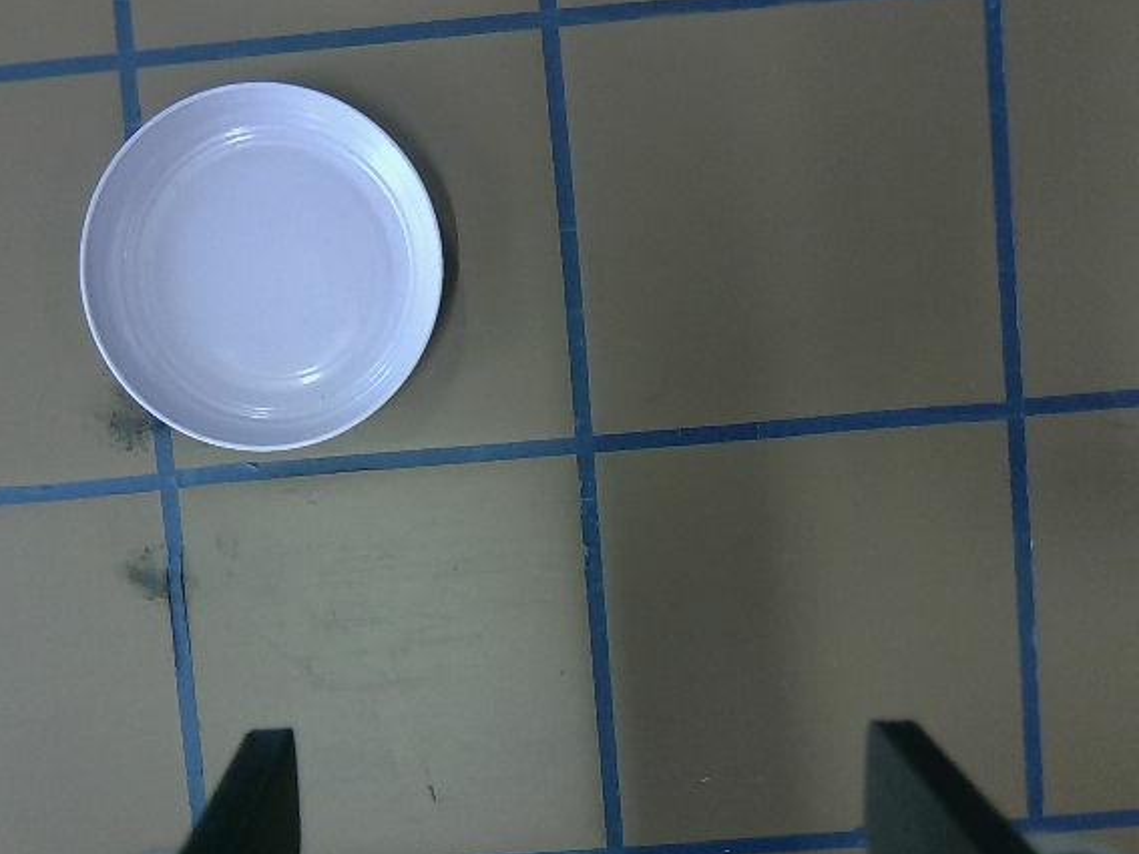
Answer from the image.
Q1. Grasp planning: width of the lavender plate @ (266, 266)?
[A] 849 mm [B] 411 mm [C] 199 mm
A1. [C]

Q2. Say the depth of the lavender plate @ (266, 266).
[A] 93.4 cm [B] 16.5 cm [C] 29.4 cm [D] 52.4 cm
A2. [D]

